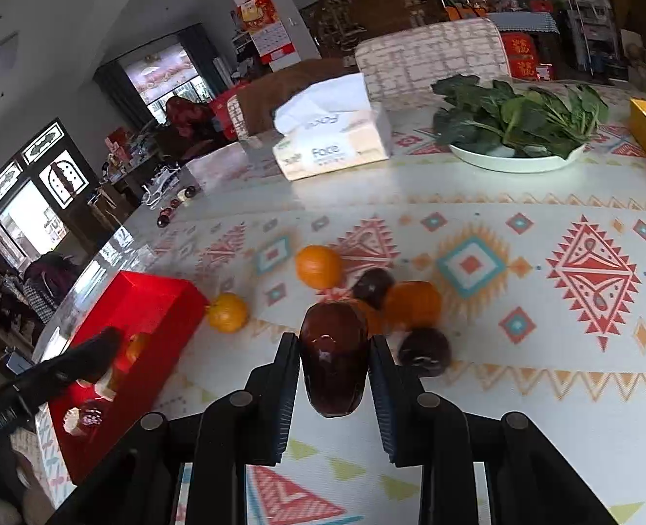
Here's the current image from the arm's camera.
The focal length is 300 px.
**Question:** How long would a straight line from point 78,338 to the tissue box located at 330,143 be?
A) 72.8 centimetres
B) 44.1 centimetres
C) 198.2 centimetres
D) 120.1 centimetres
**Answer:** B) 44.1 centimetres

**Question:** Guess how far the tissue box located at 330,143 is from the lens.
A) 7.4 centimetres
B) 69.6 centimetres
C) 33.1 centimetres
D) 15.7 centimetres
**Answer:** C) 33.1 centimetres

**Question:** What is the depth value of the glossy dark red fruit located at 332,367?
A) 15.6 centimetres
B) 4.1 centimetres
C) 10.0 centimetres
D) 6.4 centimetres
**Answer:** C) 10.0 centimetres

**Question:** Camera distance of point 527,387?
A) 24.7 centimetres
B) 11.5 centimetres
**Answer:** B) 11.5 centimetres

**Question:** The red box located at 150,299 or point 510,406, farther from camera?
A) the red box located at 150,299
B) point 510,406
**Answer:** A) the red box located at 150,299

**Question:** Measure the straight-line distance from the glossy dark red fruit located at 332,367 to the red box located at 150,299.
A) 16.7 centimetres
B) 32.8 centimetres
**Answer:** B) 32.8 centimetres

